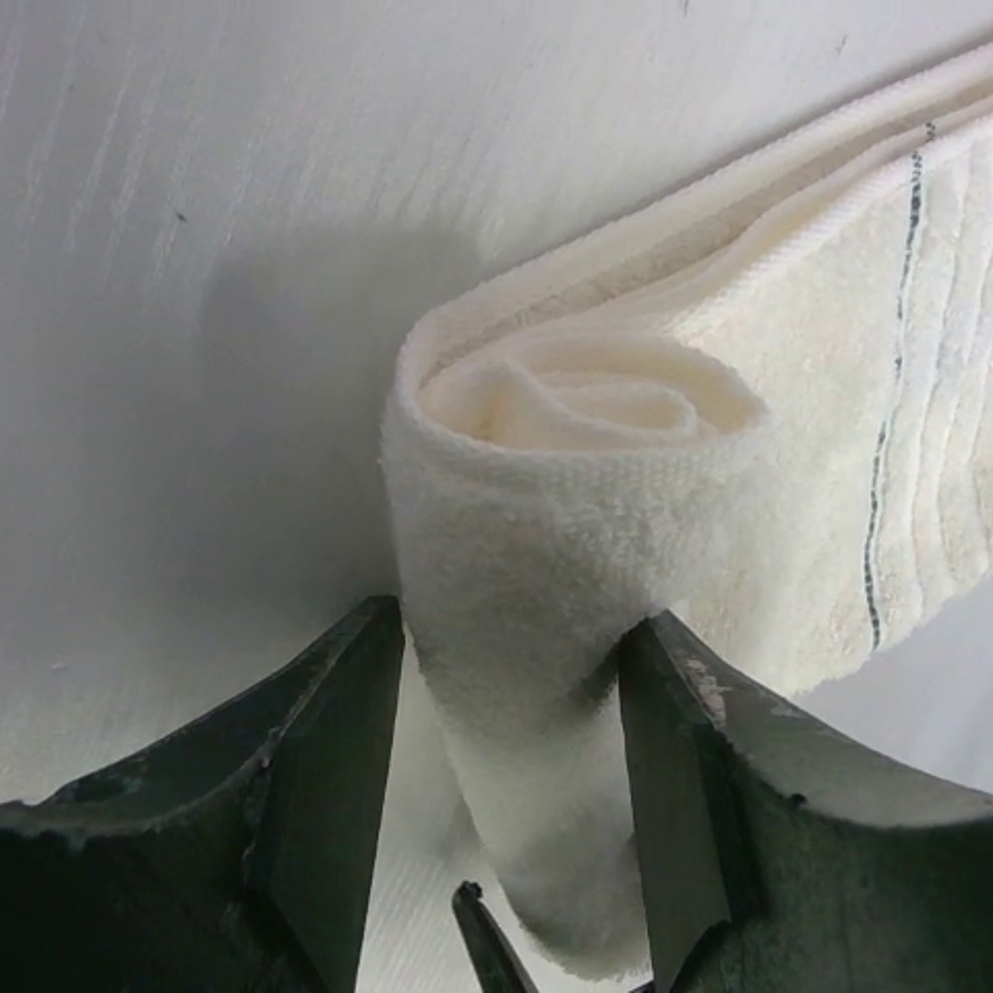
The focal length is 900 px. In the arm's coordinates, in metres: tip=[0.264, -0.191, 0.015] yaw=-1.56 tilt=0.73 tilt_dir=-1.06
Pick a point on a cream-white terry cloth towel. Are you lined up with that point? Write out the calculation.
Cream-white terry cloth towel: at (714, 414)
Going straight down, the gripper lands at: (501, 610)
Error right in the image ≈ 0.026 m
Error up in the image ≈ 0.035 m
Image right, in the arm's axes = (cos(yaw), sin(yaw)) = (cos(-1.56), sin(-1.56)) = (0.011, -1.000)
Image up, in the arm's axes = (-sin(yaw), cos(yaw)) = (1.000, 0.011)
Move = error right × image right + error up × image up = 0.026 × (0.011, -1.000) + 0.035 × (1.000, 0.011) = (0.035, -0.026) m
New position = tip + move = (0.264, -0.191) + (0.035, -0.026) = (0.299, -0.217) m
Length of the move = √(0.035² + (-0.026)²) = 0.044 m
Lined up (within 0.02 m)? 0.044 ≥ 0.02, so no
